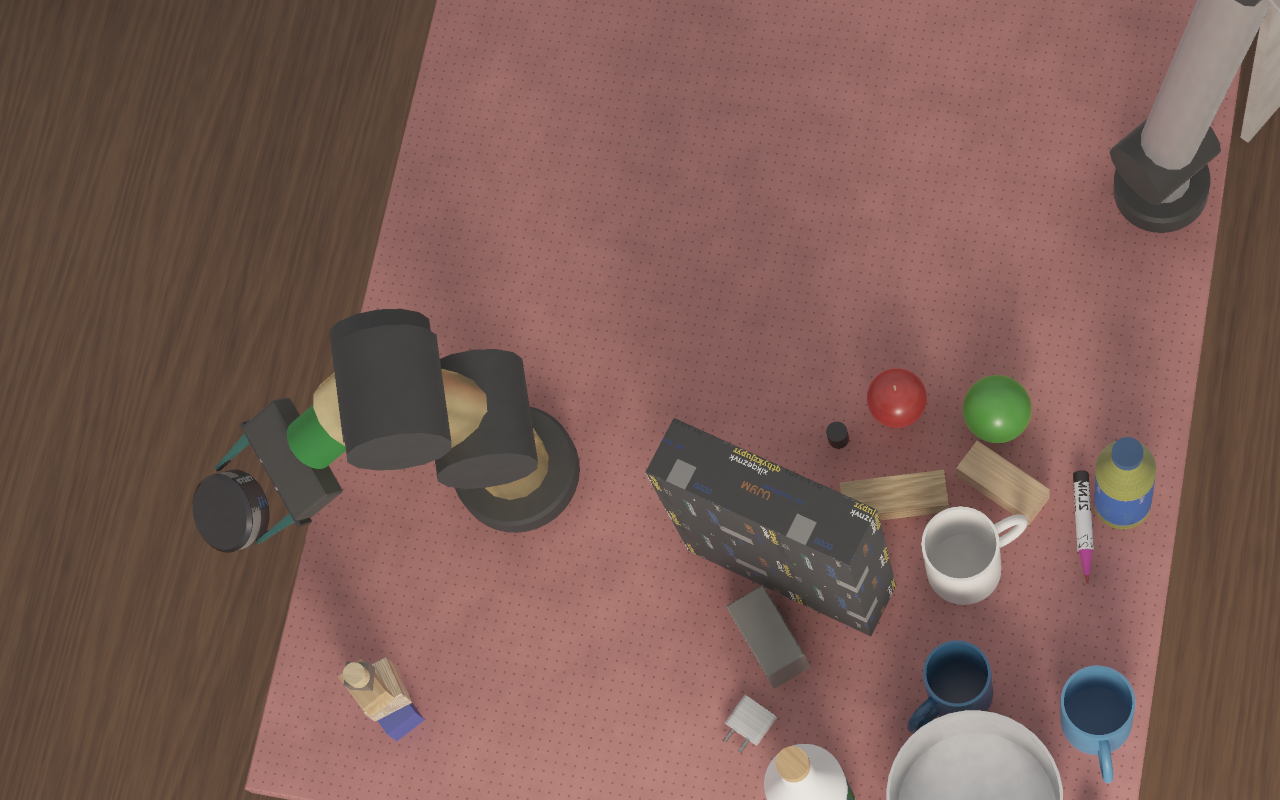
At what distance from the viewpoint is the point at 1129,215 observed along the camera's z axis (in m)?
2.603

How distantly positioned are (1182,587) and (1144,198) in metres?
1.026

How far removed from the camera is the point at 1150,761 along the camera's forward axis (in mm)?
3363

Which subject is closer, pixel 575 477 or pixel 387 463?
pixel 387 463

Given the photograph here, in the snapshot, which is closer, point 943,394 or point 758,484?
point 758,484

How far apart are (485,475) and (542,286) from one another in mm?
326

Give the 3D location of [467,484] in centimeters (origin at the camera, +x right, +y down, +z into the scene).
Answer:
(-17.5, 8.5, 247.4)

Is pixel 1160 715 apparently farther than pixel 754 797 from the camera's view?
Yes

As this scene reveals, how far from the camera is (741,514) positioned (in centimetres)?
228.1

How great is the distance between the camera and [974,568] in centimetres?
252.8

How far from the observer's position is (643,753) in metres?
2.527

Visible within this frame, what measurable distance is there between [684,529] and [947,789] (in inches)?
14.64

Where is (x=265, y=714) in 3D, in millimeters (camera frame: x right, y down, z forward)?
(-399, 335, 2605)

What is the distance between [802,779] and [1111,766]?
354 millimetres

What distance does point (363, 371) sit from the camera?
2327 mm

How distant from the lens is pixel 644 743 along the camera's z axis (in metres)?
2.530

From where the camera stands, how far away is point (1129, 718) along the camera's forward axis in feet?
7.764
